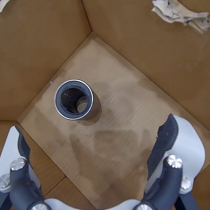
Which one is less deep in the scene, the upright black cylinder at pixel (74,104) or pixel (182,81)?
pixel (182,81)
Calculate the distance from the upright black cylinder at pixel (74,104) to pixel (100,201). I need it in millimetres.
165
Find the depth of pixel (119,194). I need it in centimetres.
21.4
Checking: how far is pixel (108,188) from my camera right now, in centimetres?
21.8
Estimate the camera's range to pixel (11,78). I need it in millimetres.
185
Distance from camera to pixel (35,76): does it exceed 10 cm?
yes
